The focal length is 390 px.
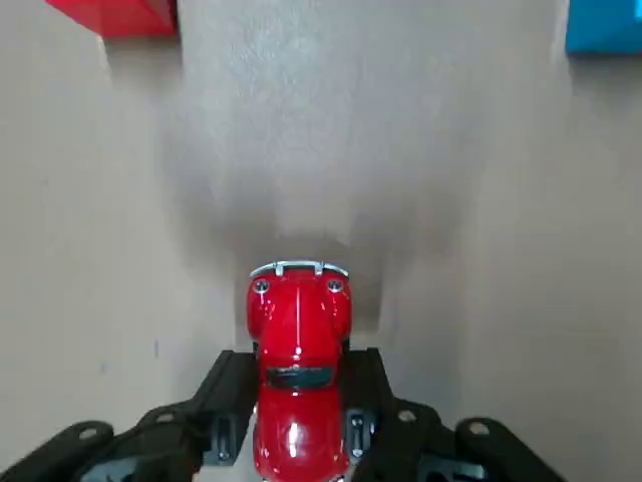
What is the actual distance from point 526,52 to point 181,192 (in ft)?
0.539

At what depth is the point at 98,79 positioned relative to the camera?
164mm

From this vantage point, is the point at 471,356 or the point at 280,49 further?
the point at 471,356

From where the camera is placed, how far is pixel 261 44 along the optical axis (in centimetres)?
16.4

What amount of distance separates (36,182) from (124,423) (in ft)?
0.405

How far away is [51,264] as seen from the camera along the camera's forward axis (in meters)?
0.178

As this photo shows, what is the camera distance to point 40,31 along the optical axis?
160mm

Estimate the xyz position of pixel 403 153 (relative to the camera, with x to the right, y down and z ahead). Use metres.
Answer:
(0.036, -0.041, 0.174)

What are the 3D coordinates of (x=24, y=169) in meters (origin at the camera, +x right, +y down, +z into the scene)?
(-0.133, -0.034, 0.170)

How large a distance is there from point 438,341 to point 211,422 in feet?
0.405

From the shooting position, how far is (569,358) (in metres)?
0.196

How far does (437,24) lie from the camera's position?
165 millimetres

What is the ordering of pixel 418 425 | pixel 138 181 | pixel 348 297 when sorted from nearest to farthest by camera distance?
pixel 418 425 < pixel 348 297 < pixel 138 181

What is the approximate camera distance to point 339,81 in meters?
0.168

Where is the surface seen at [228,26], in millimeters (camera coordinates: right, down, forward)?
(-40, -92, 162)

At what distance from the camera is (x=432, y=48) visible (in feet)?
0.546

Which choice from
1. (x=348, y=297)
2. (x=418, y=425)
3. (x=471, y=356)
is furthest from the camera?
(x=471, y=356)

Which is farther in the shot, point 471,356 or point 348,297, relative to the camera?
point 471,356

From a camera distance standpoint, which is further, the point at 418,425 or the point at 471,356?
the point at 471,356

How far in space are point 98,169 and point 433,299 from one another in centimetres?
16.5

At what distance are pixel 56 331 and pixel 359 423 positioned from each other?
0.521 ft

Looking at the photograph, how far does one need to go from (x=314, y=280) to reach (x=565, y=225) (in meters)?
0.127

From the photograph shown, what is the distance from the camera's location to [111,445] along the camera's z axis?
3.50 inches
